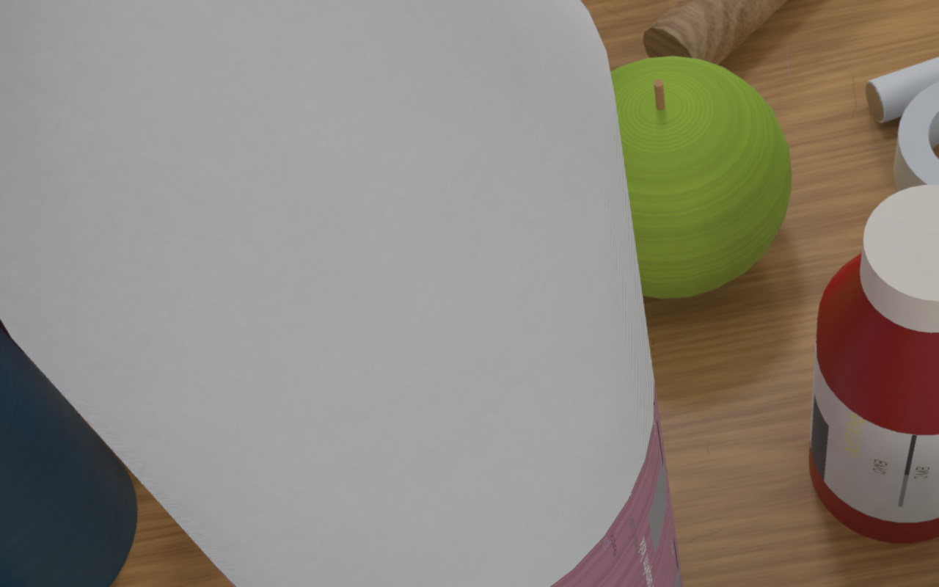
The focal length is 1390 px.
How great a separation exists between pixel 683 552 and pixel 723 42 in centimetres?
17.4

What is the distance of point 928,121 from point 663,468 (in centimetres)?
21.3

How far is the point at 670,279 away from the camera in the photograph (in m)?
0.397

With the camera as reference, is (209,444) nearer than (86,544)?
Yes

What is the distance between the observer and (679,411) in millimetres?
412

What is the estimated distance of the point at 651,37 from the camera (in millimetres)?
467

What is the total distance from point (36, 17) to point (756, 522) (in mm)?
291

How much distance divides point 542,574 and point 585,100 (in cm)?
8.5

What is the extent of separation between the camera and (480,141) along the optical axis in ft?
0.517

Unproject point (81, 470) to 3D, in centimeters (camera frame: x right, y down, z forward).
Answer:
(-10.8, 4.9, 38.9)

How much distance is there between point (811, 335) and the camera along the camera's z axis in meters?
0.417

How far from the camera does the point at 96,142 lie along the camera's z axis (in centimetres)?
14.8

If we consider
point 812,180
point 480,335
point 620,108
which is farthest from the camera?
point 812,180

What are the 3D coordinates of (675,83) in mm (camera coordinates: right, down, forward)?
(58, -59, 394)

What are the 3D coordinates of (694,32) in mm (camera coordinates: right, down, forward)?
(74, -85, 457)

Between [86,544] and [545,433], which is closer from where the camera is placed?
[545,433]

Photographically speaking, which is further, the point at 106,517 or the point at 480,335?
the point at 106,517

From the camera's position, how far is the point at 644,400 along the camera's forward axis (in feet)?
0.747

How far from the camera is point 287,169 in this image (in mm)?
147

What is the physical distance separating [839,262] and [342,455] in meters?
0.291

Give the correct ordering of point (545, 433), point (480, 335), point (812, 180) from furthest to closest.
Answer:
point (812, 180), point (545, 433), point (480, 335)

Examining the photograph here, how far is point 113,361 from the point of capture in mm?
163

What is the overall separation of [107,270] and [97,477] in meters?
0.258
